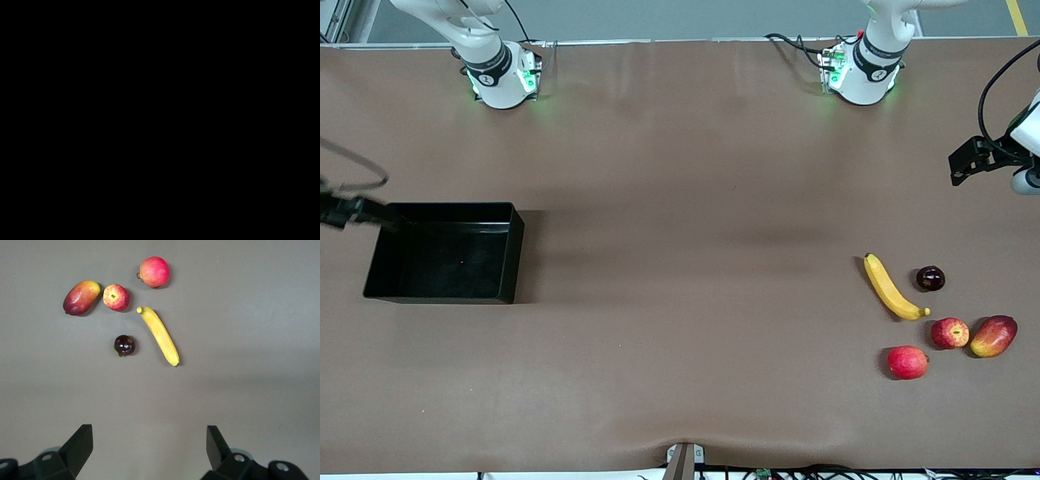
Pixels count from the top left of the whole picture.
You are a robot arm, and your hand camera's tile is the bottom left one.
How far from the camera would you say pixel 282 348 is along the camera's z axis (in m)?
0.558

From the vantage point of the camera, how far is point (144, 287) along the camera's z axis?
0.562 m

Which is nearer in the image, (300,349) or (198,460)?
(300,349)

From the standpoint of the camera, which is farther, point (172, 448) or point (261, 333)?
point (172, 448)

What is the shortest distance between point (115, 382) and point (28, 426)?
350mm

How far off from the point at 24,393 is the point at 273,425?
2.663 feet

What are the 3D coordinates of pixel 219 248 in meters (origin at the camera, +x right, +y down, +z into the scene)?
(0.160, -0.314, 0.530)

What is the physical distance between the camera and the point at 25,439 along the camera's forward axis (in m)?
0.669

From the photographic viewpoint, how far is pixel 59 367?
2.030 ft

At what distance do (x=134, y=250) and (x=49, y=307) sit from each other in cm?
31.0

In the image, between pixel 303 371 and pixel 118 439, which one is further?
pixel 118 439

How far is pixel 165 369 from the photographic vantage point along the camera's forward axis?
59.4 centimetres

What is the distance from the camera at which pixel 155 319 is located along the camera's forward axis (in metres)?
0.524

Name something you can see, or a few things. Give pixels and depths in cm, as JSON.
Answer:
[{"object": "banana", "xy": [159, 335], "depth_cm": 53.3}, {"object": "apple", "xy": [116, 297], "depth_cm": 51.1}]

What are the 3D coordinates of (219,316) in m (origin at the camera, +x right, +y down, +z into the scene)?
(0.168, -0.131, 0.558)

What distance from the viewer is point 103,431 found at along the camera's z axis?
25.29 inches

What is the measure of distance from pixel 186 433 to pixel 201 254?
0.536 m

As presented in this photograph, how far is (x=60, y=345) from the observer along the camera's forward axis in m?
0.607
